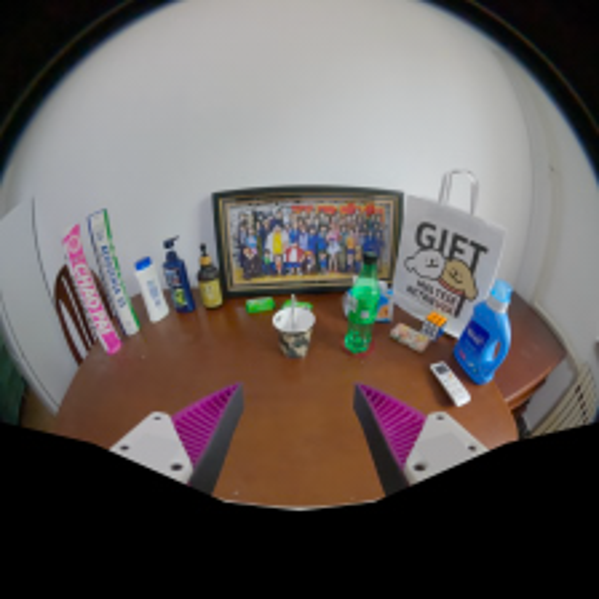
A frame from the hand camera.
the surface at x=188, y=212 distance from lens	27.6 inches.
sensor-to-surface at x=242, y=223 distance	27.4 inches.
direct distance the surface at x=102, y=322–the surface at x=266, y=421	20.6 inches.
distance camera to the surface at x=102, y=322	18.7 inches.
